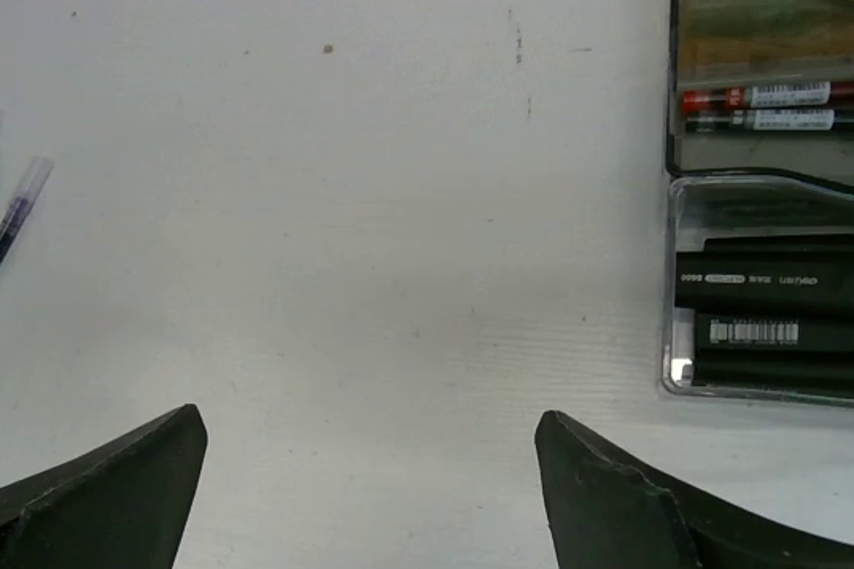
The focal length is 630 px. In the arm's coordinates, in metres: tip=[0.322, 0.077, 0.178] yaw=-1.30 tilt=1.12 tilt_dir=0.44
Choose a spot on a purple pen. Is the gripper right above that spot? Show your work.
Purple pen: at (29, 188)
Spot straight below the gripper: (488, 457)
Offset right in the picture ~ -0.306 m
Offset up in the picture ~ 0.180 m
Picture right, in the arm's axes = (cos(yaw), sin(yaw)) = (cos(-1.30), sin(-1.30)) = (0.267, -0.964)
Picture up, in the arm's axes = (-sin(yaw), cos(yaw)) = (0.964, 0.267)
Move = offset right * picture right + offset up * picture up = -0.306 * (0.267, -0.964) + 0.180 * (0.964, 0.267) = (0.092, 0.343) m
Target = tip + move = (0.322, 0.077) + (0.092, 0.343) = (0.414, 0.420) m
Length of the move = sqrt(0.092**2 + 0.343**2) = 0.355 m
Lined up (within 0.02 m)? 0.355 >= 0.02, so no
